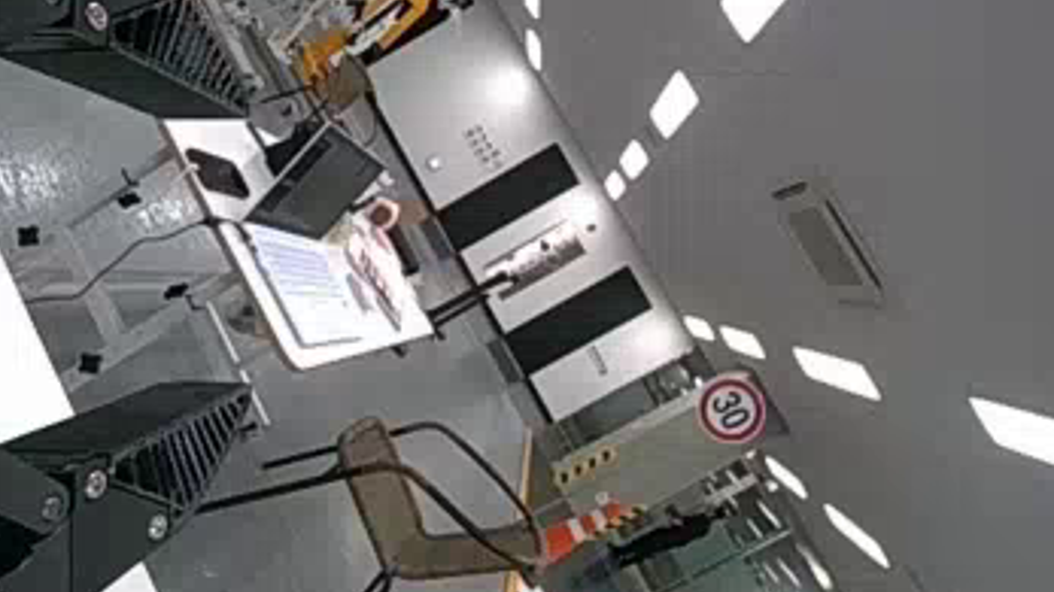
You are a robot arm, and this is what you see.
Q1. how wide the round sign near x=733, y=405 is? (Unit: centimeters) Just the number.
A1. 44

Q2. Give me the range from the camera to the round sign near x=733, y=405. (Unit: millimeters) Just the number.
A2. 4515

